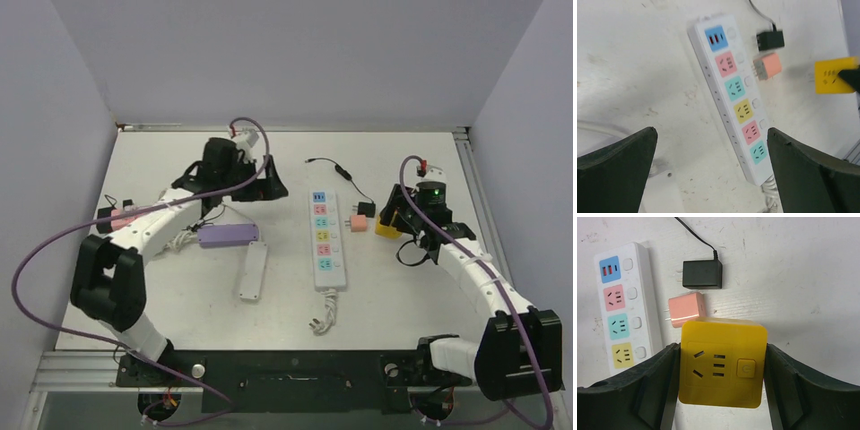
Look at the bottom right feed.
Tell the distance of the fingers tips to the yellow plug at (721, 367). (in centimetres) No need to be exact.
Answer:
2 centimeters.
